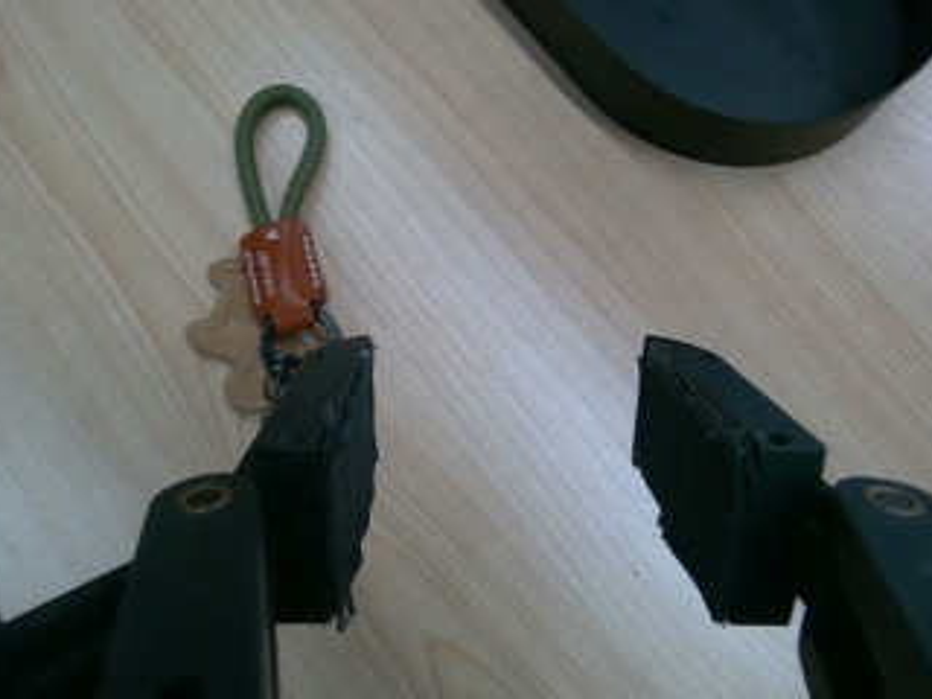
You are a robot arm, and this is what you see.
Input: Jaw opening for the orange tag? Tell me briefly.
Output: A grasp on the orange tag requires a jaw opening of about 1.0 inches.
